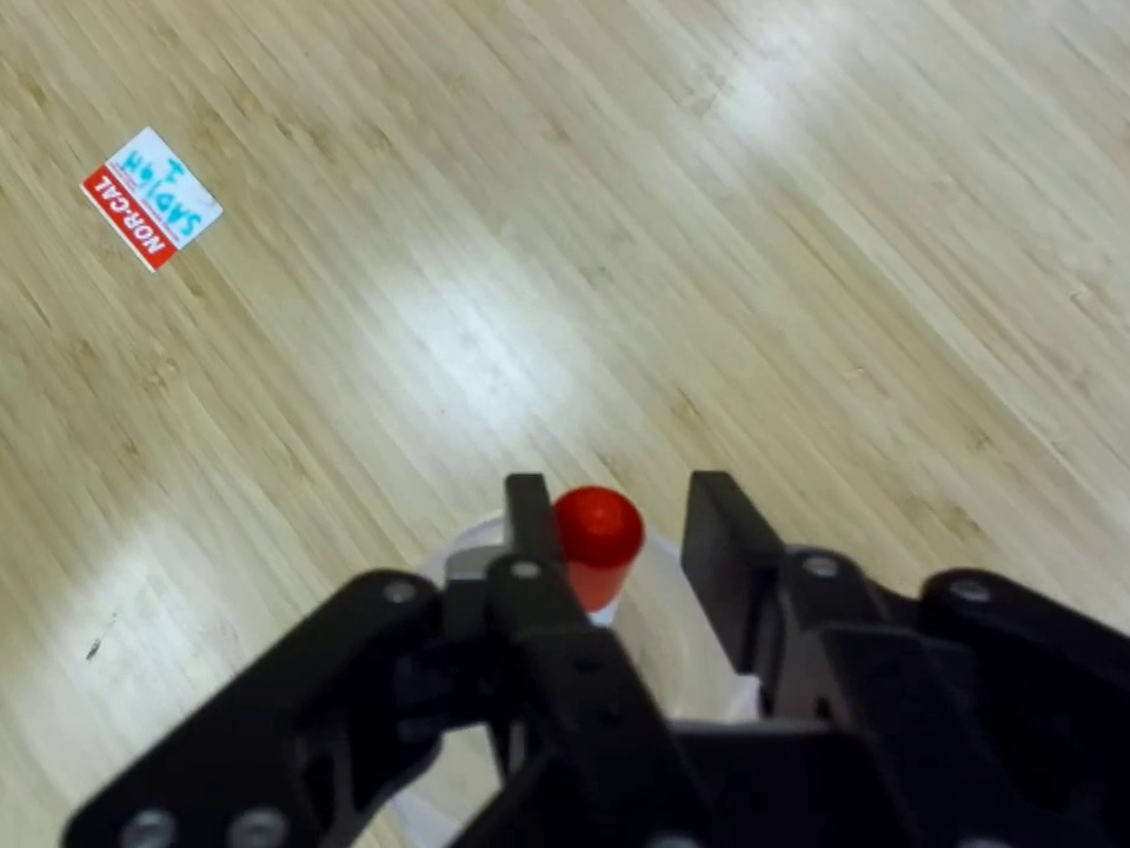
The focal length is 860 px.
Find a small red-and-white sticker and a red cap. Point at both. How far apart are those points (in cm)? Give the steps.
Small red-and-white sticker: pixel (145, 190), depth ≈ 34.5 cm
Red cap: pixel (600, 525), depth ≈ 16.5 cm
Difference across the image ≈ 19.2 cm
Depth difference = 34.5 − 16.5 = 18.0 cm
Total distance = √(difference across the image² + depth difference²) = √(19.2² + 18.0²) = 26.3 cm
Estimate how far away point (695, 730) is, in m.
0.097
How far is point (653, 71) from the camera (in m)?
0.331
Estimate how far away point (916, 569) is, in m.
0.292
